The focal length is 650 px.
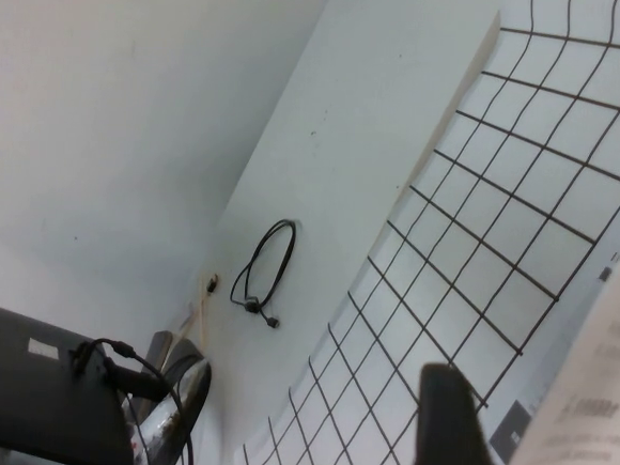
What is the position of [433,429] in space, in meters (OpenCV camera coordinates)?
(0.018, 0.028, 0.092)

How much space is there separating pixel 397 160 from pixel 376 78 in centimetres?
19.8

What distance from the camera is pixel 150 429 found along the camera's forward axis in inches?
35.33

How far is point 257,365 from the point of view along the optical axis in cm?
78.8

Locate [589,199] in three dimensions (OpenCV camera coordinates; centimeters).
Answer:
(18.1, -2.1, 42.0)

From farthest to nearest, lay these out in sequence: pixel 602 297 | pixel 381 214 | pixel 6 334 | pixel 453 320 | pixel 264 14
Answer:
pixel 264 14
pixel 6 334
pixel 381 214
pixel 453 320
pixel 602 297

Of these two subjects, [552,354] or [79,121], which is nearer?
[552,354]

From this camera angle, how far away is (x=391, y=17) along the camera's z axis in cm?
89.1

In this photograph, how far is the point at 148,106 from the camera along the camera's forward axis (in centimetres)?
138.2

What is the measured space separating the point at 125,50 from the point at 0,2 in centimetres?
23.9

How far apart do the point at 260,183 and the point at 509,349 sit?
2.446 feet

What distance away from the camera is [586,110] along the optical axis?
0.459 metres

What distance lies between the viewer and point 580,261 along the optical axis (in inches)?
15.90

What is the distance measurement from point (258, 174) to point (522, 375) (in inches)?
31.87

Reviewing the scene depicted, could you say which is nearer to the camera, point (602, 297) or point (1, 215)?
point (602, 297)

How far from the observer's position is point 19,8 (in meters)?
1.268

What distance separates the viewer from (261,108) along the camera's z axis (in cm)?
141.3
